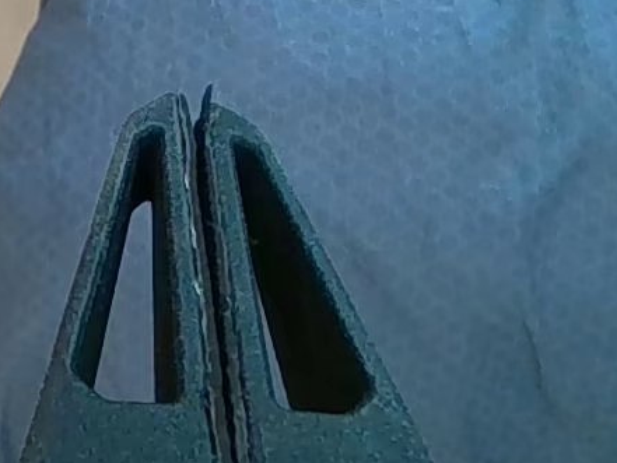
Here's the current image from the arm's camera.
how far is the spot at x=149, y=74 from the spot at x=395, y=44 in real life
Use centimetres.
9.2 centimeters

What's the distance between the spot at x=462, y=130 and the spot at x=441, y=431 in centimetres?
10.4 centimeters

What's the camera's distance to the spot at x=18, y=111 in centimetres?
34.3 centimeters

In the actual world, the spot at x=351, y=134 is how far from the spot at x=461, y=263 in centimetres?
5.7 centimeters

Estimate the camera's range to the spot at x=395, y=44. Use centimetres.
34.6 centimeters

